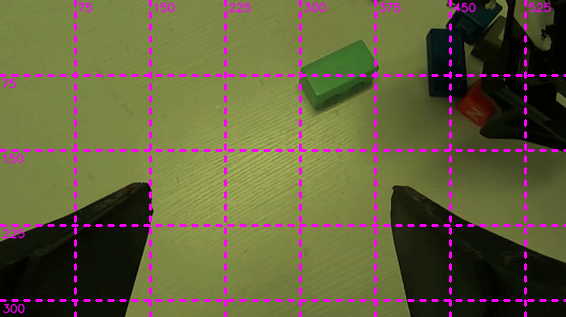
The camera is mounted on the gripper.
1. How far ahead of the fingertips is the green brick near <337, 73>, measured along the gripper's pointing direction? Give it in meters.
0.188
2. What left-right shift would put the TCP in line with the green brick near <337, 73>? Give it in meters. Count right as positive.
0.048
